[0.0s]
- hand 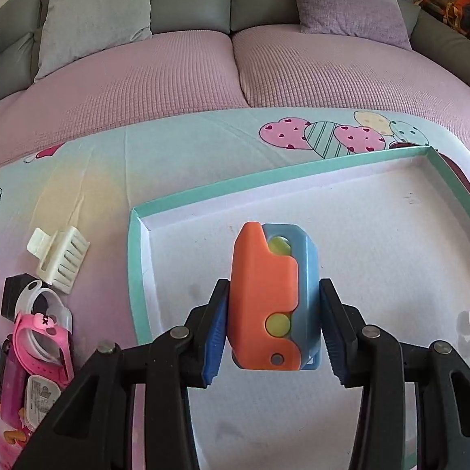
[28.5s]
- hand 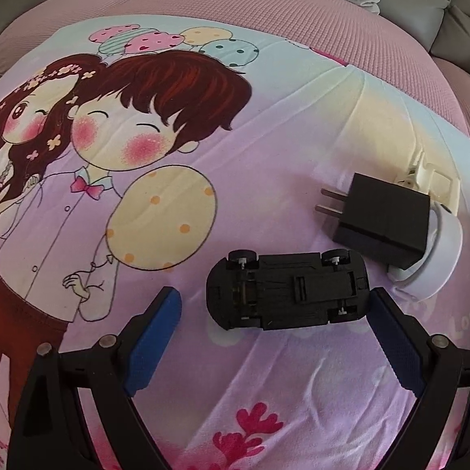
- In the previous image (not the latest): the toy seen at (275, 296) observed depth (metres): 0.100
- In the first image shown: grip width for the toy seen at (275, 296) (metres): 0.039
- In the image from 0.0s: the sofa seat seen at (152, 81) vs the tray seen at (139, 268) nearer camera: tray
